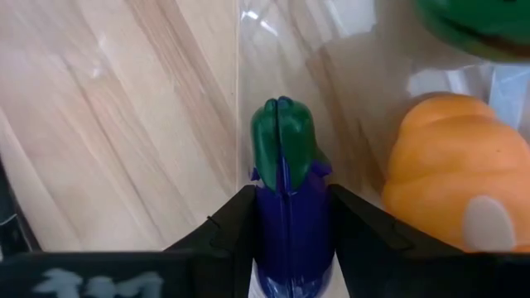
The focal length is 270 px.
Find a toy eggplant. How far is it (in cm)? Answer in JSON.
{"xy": [295, 247], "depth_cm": 7.7}
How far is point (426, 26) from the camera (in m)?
0.084
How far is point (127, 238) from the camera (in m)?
0.156
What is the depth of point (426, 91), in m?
0.092
